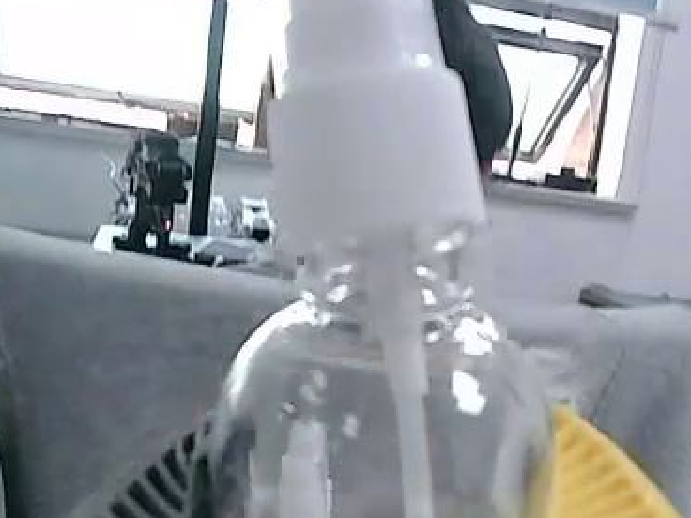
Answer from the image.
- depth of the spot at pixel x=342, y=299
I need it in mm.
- 122 millimeters
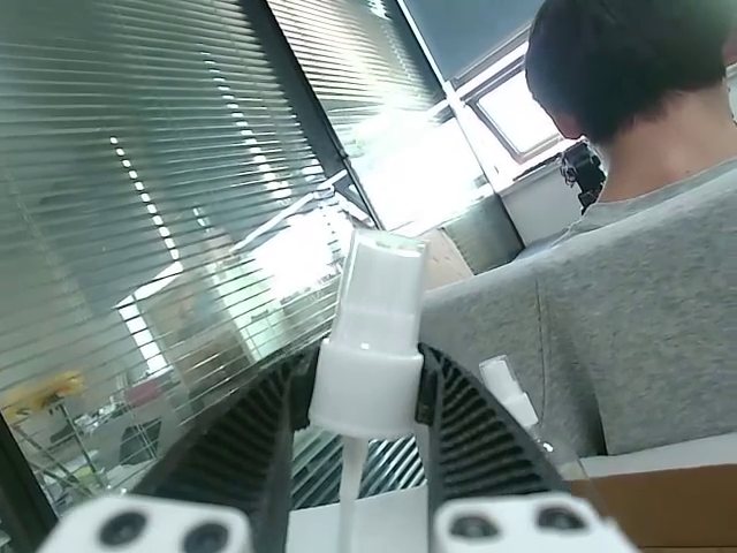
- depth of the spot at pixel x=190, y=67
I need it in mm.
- 1023 millimeters
